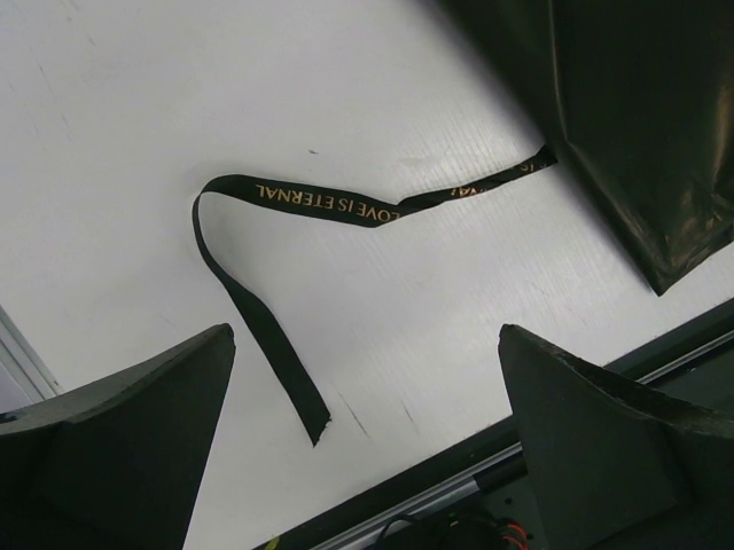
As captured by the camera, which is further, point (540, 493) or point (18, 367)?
point (18, 367)

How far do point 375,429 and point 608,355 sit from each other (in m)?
0.20

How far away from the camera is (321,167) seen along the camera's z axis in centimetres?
34.6

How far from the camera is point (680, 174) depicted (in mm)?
304

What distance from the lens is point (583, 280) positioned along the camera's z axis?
35.9 centimetres

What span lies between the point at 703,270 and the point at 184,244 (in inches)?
16.39

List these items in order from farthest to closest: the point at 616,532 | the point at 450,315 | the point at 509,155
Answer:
the point at 450,315
the point at 509,155
the point at 616,532

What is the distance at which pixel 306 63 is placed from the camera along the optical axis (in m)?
0.33

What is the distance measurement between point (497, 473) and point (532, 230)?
8.34 inches

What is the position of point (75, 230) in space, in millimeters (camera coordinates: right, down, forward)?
(-238, -42, 360)

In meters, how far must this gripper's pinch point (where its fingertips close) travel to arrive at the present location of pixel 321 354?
0.23

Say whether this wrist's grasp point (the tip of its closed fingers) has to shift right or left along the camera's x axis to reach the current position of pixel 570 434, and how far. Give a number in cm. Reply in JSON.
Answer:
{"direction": "right", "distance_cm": 4.5}

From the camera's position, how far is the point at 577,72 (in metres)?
0.29

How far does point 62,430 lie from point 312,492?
371 mm

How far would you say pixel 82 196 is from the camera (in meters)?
0.35

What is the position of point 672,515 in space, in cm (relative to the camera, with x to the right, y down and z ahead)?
(4.4, 3.4, 6.5)

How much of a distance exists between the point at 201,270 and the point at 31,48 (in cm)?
20.6

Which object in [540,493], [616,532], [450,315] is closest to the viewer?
[616,532]

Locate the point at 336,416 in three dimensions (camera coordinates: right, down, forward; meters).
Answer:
(-0.028, 0.115, 0.385)

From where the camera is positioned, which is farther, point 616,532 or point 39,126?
point 39,126

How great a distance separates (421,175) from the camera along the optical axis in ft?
1.13

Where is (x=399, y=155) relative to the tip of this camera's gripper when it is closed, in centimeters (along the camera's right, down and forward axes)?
(2.5, -11.4, 19.4)

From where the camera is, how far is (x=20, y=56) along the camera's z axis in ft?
1.10

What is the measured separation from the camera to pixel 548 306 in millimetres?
364

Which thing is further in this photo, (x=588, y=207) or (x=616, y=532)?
(x=588, y=207)

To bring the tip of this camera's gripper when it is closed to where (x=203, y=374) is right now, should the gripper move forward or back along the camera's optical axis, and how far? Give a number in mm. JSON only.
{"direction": "back", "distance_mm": 26}

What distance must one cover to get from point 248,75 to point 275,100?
0.089 ft
